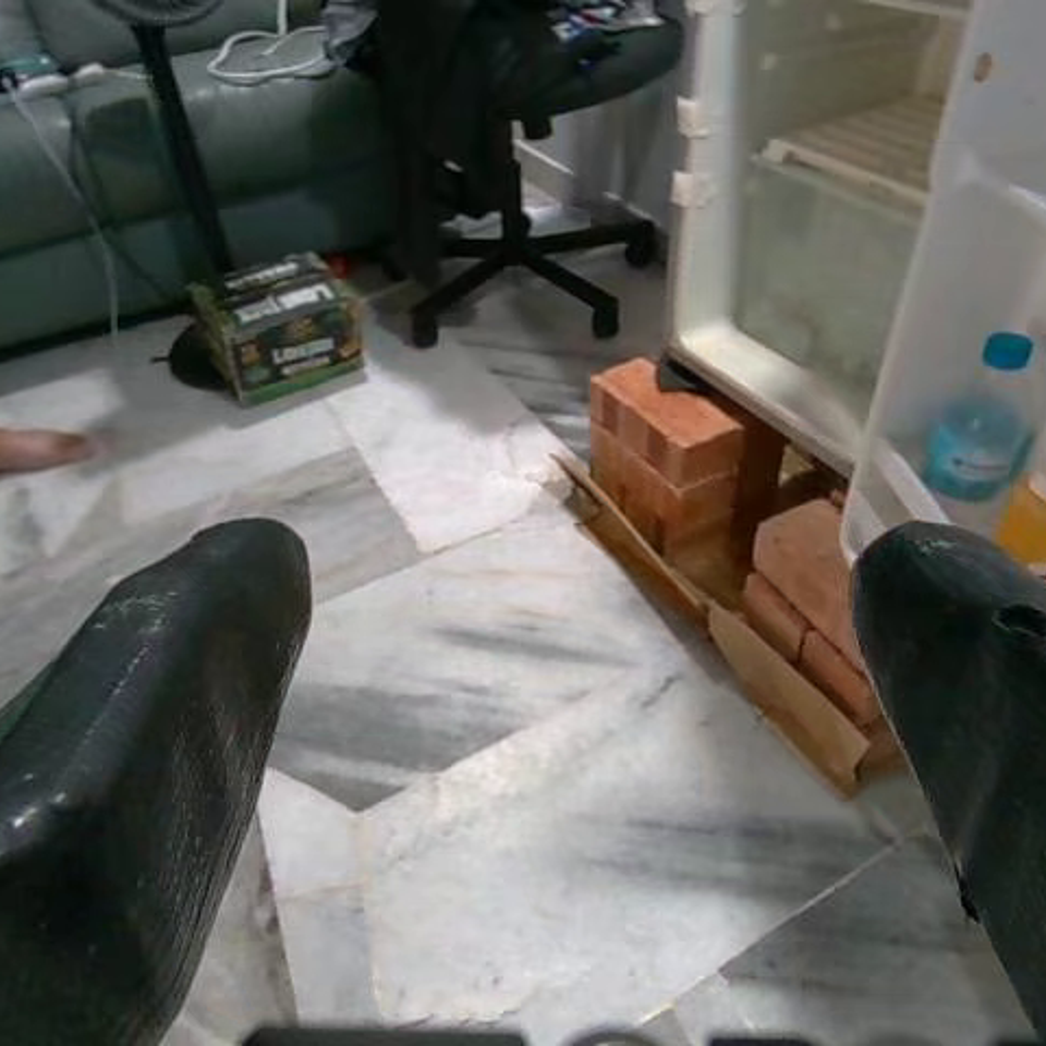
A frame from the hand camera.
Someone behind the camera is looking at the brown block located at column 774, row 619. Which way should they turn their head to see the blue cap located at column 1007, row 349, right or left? Right
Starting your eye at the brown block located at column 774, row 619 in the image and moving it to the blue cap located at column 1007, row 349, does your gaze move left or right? Right
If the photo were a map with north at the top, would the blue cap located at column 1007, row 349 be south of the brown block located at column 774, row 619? No
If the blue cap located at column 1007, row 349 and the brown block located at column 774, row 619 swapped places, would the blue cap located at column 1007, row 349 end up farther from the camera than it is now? Yes
